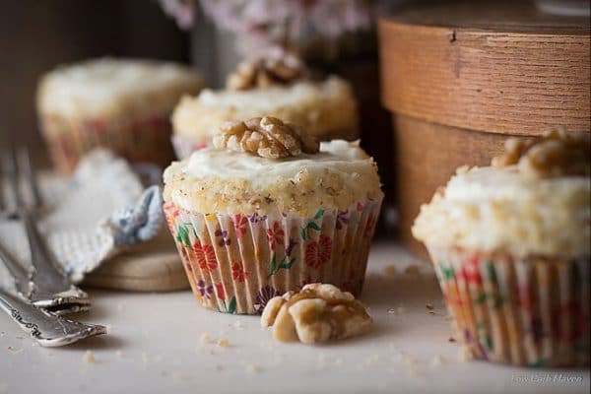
(1) Estimate depth: the spot at pixel (268, 233).
Solution: 0.446 metres
(2) Which one is closer to the lens, the spot at pixel (270, 234) or the spot at pixel (570, 231), in this image?
Solution: The spot at pixel (570, 231)
(3) What's the distance to the chopped walnut at (315, 315) from the camera position?
Solution: 0.428 metres
